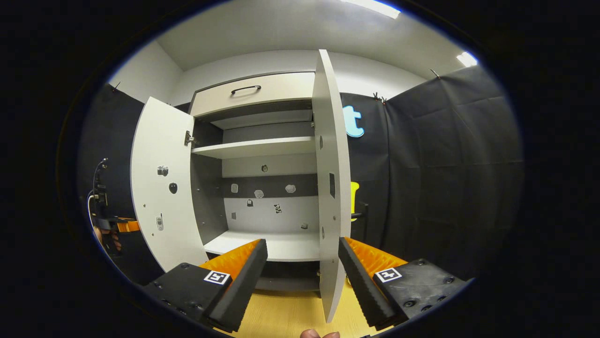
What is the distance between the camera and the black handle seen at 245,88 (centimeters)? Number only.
41.2
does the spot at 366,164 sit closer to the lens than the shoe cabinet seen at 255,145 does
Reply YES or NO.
NO
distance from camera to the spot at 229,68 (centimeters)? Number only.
105.5
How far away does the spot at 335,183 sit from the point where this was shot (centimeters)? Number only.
19.9
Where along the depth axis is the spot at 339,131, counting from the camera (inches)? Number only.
7.1
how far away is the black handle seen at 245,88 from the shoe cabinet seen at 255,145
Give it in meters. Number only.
0.237
